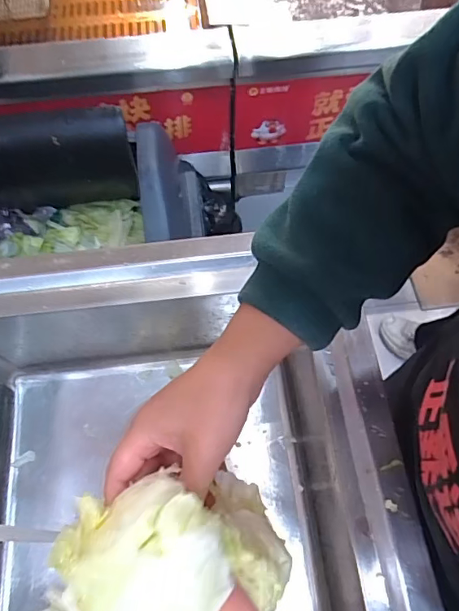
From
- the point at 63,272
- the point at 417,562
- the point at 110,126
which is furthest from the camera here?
the point at 110,126

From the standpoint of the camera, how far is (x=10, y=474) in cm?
65.6

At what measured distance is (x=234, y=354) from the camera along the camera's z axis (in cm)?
30.3

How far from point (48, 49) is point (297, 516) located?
30.25 inches

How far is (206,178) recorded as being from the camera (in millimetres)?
948

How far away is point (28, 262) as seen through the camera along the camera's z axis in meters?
0.55

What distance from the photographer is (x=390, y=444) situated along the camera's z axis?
0.47 m

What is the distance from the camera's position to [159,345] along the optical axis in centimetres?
69.0

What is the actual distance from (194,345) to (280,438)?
7.04 inches

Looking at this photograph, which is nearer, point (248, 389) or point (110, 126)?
point (248, 389)

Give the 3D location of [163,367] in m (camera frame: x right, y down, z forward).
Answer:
(-0.097, 0.091, 0.708)

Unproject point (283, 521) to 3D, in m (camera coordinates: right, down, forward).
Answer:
(0.070, 0.282, 0.636)

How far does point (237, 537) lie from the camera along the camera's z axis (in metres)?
0.27

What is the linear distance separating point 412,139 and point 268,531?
25.0 cm

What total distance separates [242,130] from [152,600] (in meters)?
0.81

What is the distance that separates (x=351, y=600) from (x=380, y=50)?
786 mm

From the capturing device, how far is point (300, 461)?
0.66 m

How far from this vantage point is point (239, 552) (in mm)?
265

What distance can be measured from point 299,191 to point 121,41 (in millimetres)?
588

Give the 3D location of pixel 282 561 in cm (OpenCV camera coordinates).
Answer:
(3.1, 15.0, 28.5)

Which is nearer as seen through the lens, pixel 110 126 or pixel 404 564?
pixel 404 564

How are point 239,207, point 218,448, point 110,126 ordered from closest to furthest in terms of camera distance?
point 218,448 < point 110,126 < point 239,207

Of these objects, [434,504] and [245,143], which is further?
[245,143]
